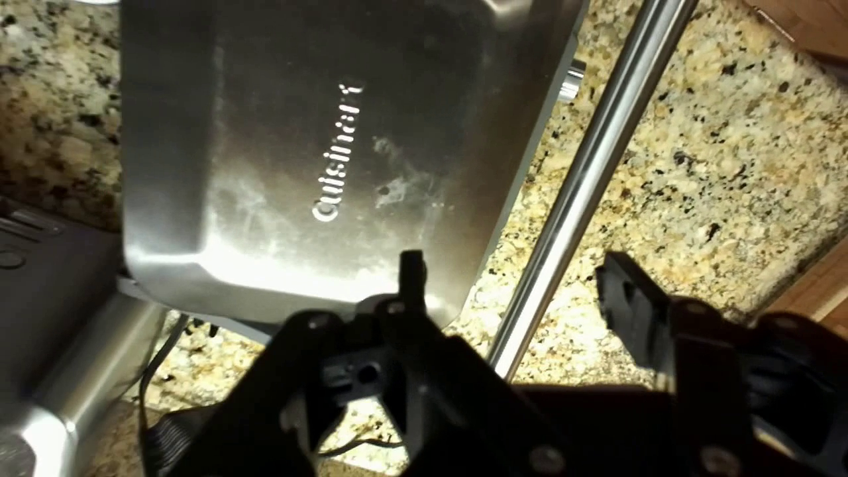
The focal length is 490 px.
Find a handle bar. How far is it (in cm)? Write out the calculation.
Pixel: (589, 165)
Edges: (567, 173), (604, 191)
Apparent span = √((604 - 567)² + (191 - 173)²) = 41 px
Actual span ≈ 2.1 cm
Distance from the camera = focal length × actual span / apparent span = 490 × 2.1 / 41 = 25.1 cm
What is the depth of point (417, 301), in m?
0.127
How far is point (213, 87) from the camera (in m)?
0.229
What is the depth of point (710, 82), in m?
0.414
